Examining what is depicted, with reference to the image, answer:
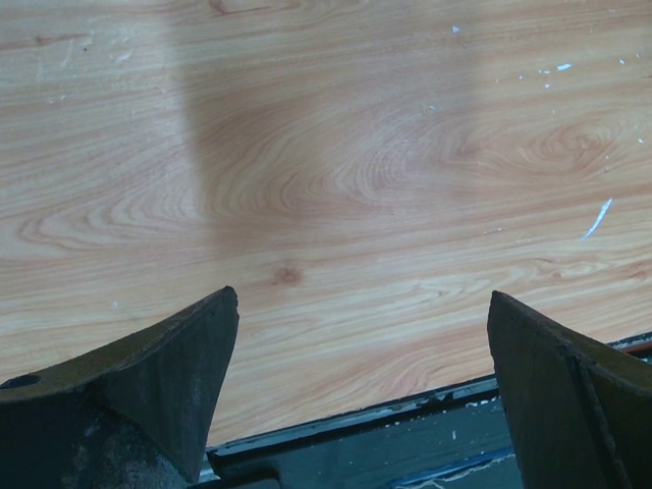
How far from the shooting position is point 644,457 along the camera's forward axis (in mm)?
63

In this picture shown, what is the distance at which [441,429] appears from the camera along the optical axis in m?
0.335

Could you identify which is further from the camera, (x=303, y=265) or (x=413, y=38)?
(x=303, y=265)

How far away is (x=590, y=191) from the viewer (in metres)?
0.272

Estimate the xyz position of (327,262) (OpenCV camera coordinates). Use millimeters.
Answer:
(1, 11, 262)

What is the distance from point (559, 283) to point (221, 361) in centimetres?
25.5

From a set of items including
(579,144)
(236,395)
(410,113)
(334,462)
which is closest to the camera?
(410,113)

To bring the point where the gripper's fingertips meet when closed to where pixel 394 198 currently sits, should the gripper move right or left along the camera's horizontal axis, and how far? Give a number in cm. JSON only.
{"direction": "right", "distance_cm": 2.8}

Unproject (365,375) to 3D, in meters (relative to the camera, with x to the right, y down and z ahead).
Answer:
(0.027, 0.090, 0.300)

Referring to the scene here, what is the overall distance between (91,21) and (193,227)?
0.102 m

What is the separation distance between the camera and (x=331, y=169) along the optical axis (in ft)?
0.791

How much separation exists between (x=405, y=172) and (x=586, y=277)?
163 mm

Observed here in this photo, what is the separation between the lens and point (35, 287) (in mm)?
241

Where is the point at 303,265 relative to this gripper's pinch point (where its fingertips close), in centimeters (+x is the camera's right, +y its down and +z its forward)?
(-2.5, -0.7, 11.2)

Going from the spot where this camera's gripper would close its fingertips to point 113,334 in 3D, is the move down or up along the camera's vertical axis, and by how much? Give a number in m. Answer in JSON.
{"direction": "down", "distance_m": 0.032}

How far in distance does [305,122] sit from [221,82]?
0.144ft

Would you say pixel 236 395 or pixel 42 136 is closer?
pixel 42 136

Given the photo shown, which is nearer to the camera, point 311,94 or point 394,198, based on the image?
point 311,94

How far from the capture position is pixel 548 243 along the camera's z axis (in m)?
0.283

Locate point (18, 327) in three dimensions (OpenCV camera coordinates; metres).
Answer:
(-0.164, 0.045, 0.249)

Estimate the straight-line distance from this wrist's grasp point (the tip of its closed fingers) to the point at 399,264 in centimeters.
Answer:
12.7

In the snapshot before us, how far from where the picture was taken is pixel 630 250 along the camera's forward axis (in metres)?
0.296

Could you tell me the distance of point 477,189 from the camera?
0.850 feet

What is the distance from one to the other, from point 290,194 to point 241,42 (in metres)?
0.077

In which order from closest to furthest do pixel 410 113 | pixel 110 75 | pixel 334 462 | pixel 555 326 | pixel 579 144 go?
pixel 555 326 → pixel 110 75 → pixel 410 113 → pixel 579 144 → pixel 334 462

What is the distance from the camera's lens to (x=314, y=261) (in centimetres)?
26.1

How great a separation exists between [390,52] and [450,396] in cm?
24.6
